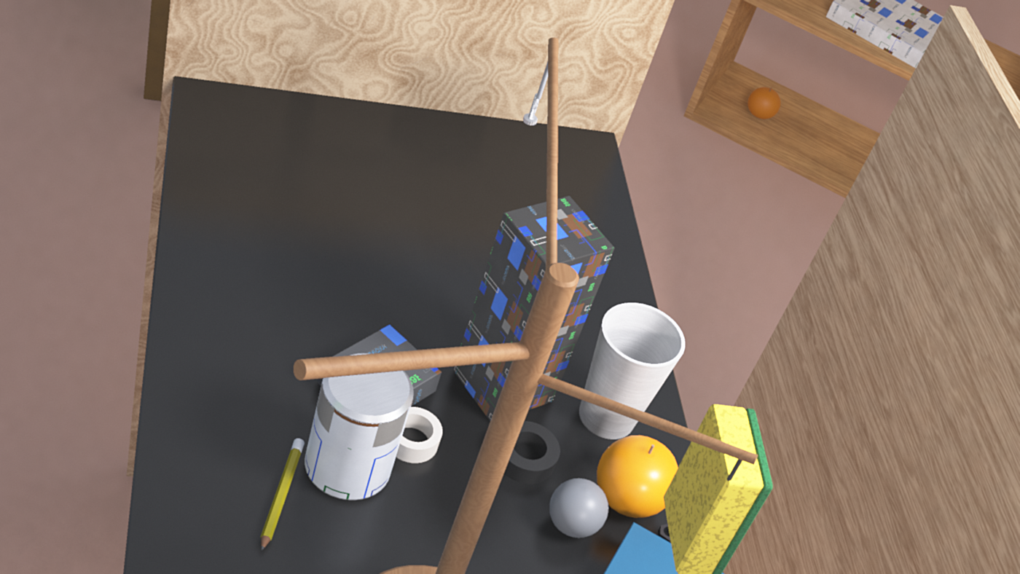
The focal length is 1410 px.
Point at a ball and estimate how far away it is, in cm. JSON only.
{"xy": [578, 508], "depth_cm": 118.4}
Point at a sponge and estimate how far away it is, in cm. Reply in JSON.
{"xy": [714, 500], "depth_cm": 88.0}
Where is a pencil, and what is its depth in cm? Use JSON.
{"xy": [281, 492], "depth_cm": 116.6}
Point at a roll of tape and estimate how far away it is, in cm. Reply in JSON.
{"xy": [534, 467], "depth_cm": 123.7}
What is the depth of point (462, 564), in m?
1.018
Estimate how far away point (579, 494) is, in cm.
118.8
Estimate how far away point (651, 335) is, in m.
1.290
